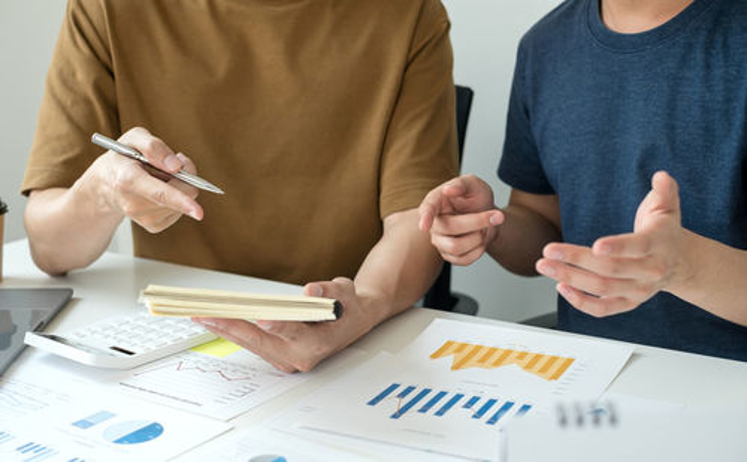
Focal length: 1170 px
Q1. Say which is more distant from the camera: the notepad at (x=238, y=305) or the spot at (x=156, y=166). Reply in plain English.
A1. Of the pair the notepad at (x=238, y=305) and the spot at (x=156, y=166), the one farther out is the spot at (x=156, y=166).

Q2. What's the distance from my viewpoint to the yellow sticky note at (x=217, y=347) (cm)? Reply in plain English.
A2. The distance from the camera to the yellow sticky note at (x=217, y=347) is 116.0 cm.

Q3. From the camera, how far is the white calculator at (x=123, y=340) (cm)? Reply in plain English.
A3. The estimated depth of the white calculator at (x=123, y=340) from the camera is 116.2 cm.

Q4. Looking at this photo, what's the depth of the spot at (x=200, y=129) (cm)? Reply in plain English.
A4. The distance between the camera and the spot at (x=200, y=129) comes out to 145.9 cm.

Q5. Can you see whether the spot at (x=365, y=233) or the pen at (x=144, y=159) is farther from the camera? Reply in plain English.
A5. Looking at the spot at (x=365, y=233) and the pen at (x=144, y=159), the one further back is the spot at (x=365, y=233).

